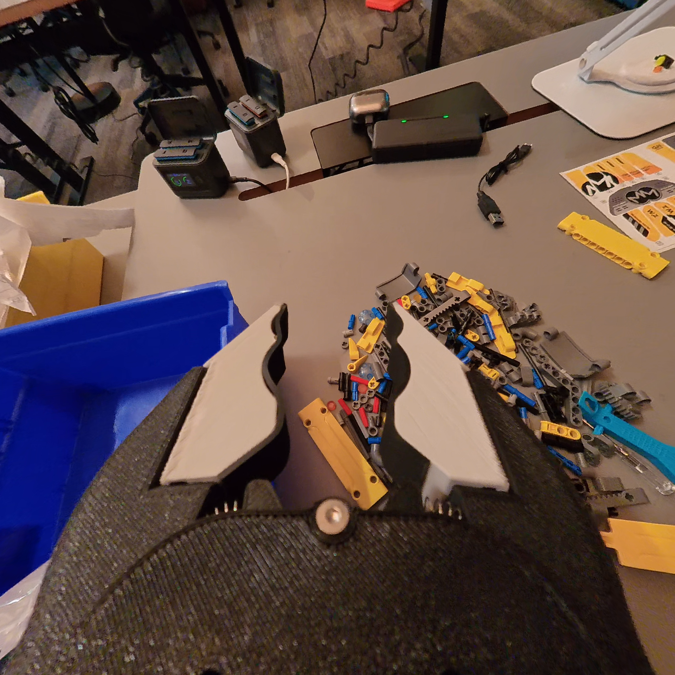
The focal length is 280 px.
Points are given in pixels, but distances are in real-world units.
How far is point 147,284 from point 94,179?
2.19 m

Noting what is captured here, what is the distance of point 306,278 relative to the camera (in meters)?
0.31

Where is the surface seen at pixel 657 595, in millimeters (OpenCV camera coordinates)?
(190, 153, 169)

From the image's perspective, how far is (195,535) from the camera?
1.94 inches

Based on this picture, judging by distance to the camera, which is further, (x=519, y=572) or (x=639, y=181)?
(x=639, y=181)

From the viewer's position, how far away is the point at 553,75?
1.264 feet

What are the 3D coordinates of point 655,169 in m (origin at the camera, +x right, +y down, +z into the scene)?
(0.336, -0.178, 0.299)

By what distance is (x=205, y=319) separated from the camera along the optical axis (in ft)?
0.70

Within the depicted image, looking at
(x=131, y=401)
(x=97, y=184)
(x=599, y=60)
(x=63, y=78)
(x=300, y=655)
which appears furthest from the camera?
(x=63, y=78)

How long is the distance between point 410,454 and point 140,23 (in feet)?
5.67

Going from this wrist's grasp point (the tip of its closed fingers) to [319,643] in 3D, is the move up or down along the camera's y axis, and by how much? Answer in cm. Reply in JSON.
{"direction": "down", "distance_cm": 5.6}

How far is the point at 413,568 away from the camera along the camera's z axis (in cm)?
4.6

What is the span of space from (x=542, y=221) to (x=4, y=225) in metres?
0.55

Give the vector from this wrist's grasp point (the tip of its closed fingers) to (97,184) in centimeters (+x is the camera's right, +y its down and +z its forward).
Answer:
(-150.0, -94.5, 161.8)

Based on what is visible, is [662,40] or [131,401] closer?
[131,401]

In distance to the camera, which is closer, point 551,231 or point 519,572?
point 519,572

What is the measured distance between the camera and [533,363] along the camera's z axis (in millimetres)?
231

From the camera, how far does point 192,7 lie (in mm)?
2708

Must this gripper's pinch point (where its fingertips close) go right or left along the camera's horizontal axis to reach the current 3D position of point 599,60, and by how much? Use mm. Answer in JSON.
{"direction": "right", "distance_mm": 316}

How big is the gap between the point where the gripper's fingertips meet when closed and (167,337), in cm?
15.5

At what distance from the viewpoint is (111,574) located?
0.156ft

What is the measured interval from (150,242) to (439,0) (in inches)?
78.38

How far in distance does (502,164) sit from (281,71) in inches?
98.41

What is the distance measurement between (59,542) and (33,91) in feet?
14.32

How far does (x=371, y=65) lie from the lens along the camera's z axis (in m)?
1.89

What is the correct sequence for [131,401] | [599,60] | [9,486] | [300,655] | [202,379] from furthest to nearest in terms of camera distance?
[599,60], [131,401], [9,486], [202,379], [300,655]

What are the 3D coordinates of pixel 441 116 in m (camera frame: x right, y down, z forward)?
(0.131, -0.278, 0.356)
